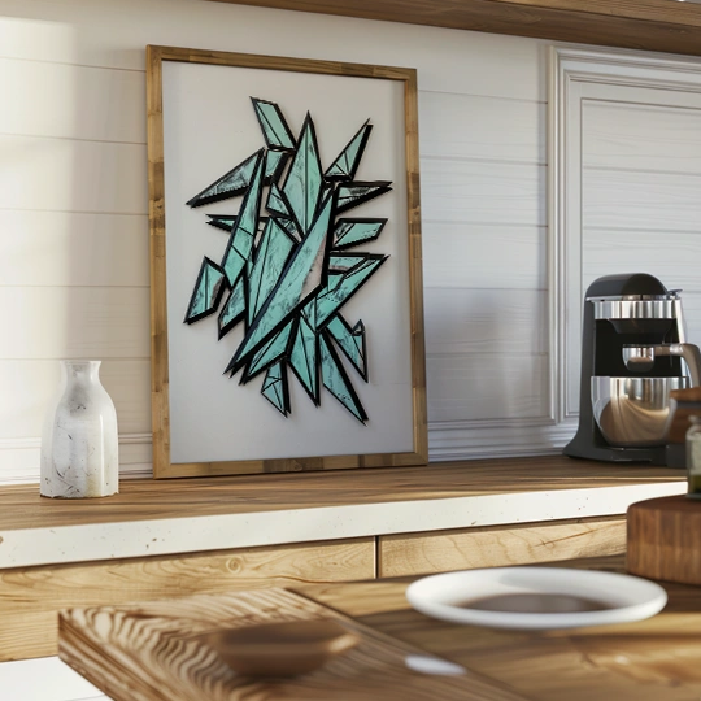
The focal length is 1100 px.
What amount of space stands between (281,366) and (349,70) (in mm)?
627

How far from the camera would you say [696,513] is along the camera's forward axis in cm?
90

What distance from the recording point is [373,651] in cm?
70

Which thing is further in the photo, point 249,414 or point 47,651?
point 249,414

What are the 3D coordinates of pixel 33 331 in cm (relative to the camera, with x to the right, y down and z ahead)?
(-58, -3, 202)

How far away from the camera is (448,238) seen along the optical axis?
7.83 ft

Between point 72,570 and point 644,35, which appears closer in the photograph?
point 72,570

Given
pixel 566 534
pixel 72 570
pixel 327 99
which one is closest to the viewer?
pixel 72 570

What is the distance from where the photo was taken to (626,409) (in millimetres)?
2204

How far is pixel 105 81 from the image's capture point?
2074 millimetres

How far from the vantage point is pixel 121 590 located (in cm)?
155

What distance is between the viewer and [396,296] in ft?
7.47

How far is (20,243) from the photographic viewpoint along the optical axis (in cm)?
201

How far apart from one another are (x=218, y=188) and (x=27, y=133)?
1.21 ft

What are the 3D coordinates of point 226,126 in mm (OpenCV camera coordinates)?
(-241, -436, 2132)

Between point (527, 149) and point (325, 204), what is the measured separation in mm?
543

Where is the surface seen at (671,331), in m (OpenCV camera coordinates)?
(0.64, -0.04, 2.20)

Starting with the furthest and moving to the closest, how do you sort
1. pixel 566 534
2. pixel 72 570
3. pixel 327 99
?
1. pixel 327 99
2. pixel 566 534
3. pixel 72 570

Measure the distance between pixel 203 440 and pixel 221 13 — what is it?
0.84 meters

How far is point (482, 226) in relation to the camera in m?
2.42

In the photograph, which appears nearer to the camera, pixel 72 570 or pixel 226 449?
pixel 72 570

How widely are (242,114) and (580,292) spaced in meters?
0.89

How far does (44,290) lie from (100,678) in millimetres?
1379
